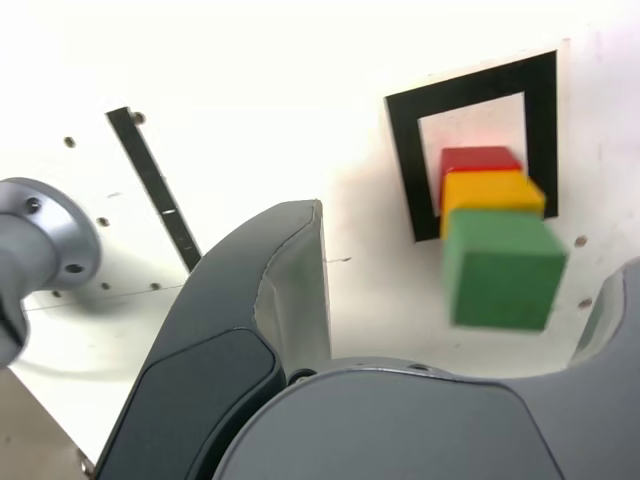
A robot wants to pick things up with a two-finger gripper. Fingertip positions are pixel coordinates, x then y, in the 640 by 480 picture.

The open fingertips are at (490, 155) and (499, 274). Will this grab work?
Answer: No

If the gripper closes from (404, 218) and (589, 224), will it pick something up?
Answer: Yes

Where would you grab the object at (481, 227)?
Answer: [[417, 279], [567, 222]]

